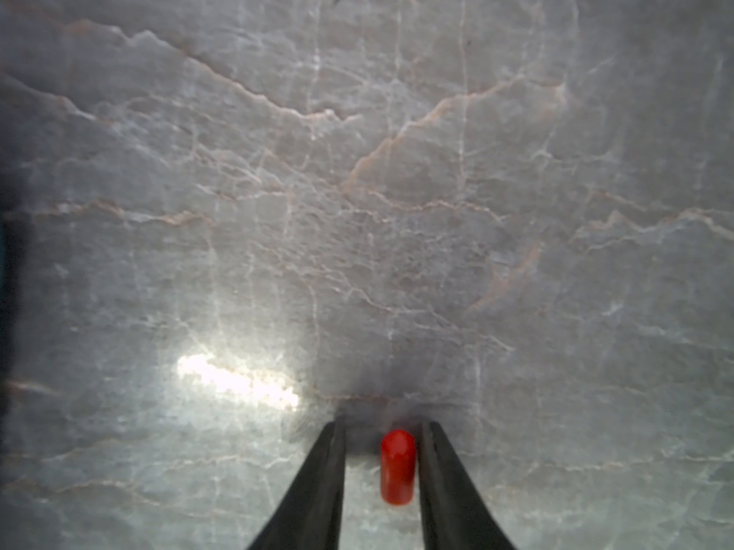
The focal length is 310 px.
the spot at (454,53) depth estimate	3 inches
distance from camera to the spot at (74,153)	3 inches
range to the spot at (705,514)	4 inches
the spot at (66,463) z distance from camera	4 inches
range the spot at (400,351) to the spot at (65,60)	5 inches
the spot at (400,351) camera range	4 inches
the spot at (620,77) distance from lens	3 inches
